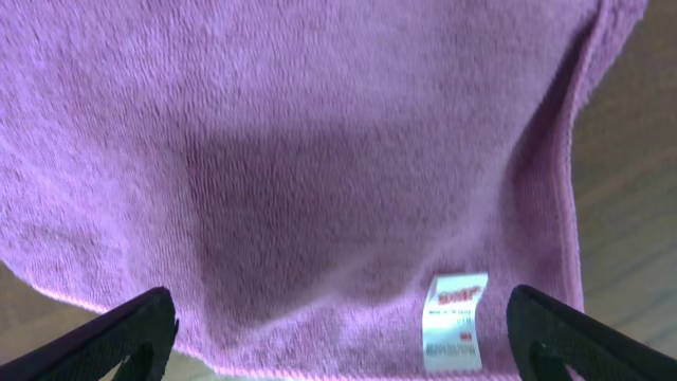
Query: Please report the distance between the fingertips and the purple cloth near 278,157.
Options: 87 mm | 60 mm
Result: 60 mm
